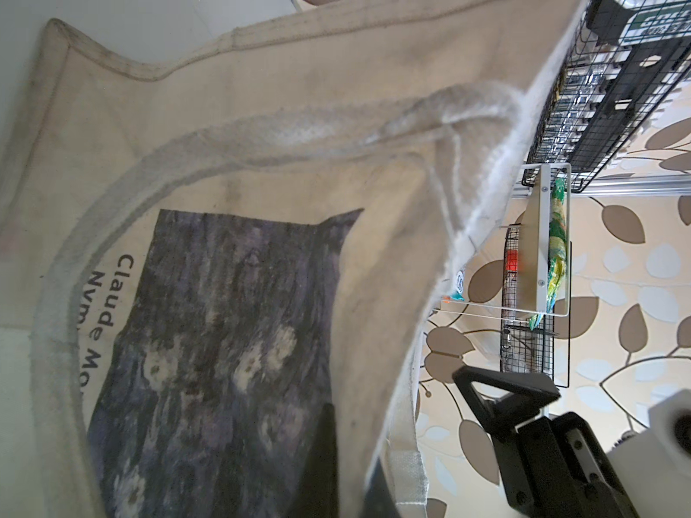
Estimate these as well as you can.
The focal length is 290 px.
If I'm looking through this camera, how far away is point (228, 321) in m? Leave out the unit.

0.147

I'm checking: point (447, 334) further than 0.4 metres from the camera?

Yes

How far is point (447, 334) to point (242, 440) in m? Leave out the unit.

0.850

